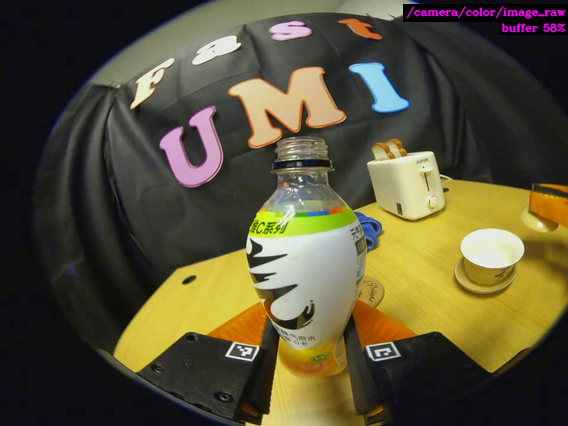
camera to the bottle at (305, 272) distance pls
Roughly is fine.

8cm.

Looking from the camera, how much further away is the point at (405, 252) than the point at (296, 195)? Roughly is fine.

21cm.

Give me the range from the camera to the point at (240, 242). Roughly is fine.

81cm.

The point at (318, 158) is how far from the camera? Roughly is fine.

9cm.

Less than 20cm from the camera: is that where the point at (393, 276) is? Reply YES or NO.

NO.

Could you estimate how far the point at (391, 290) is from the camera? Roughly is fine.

22cm.

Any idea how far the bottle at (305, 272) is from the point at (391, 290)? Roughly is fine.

23cm.

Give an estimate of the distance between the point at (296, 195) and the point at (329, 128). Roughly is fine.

70cm.

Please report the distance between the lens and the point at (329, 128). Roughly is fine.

66cm.

